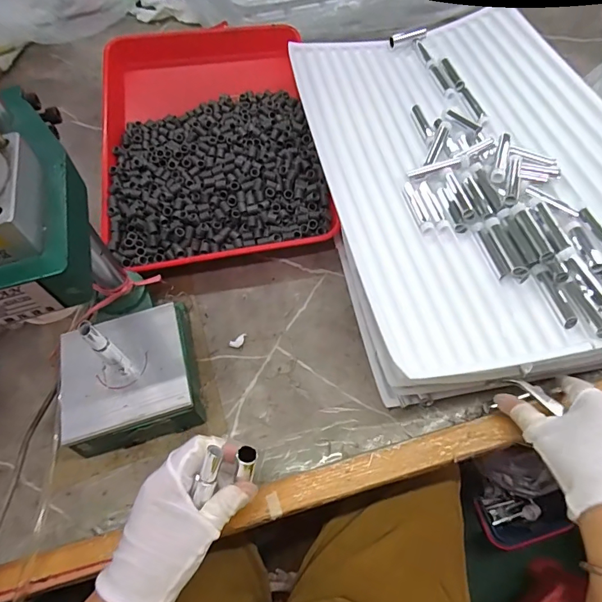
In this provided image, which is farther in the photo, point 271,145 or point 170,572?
point 271,145

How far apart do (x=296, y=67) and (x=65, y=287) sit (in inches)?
18.36

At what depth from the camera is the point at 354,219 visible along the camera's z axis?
1.415 ft

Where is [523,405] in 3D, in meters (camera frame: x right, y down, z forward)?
(0.201, 0.094, 0.383)

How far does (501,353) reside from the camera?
36.3 cm

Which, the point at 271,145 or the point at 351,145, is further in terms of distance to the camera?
the point at 271,145

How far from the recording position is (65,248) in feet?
0.769

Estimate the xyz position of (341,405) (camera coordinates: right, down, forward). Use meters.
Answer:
(0.042, 0.109, 0.441)

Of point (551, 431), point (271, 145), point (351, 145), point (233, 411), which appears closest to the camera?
point (551, 431)

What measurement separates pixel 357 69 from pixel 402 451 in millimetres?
494

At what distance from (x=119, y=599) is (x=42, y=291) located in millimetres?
216

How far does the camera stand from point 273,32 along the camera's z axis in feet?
2.228

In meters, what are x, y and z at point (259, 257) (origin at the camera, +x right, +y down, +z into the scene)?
(-0.053, -0.056, 0.543)

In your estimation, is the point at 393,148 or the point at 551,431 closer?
the point at 551,431

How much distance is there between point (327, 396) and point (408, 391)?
0.084 metres

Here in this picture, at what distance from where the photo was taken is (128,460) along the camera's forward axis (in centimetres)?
42.7

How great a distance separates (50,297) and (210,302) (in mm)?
281

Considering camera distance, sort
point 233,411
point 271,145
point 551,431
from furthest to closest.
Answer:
point 271,145 > point 233,411 > point 551,431

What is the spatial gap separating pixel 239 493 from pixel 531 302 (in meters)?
0.306

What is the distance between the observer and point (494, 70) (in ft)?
1.774

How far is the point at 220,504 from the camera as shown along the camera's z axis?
0.321m

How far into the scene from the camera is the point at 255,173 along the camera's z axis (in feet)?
1.820

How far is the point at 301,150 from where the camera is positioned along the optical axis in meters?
0.569
